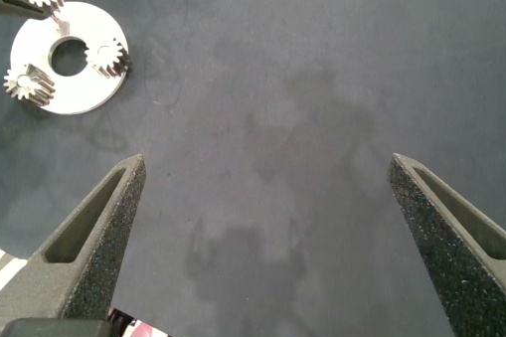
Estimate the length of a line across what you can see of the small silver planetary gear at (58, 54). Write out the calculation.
Actual size ≈ 14.1 cm
Endpoints: (13, 43), (126, 72)
Size in the image = √((126 - 13)² + (72 - 43)²) = 117 px
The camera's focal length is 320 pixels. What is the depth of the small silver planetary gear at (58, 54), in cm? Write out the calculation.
Depth = focal length × actual size / size in the image = 320 × 14.1 / 117 = 38.6 cm
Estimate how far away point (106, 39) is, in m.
0.38
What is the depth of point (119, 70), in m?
0.38
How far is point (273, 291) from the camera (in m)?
0.35
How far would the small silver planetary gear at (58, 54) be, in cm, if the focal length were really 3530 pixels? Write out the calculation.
Depth = focal length × actual size / size in the image = 3530 × 14.1 / 117 = 425.4 cm
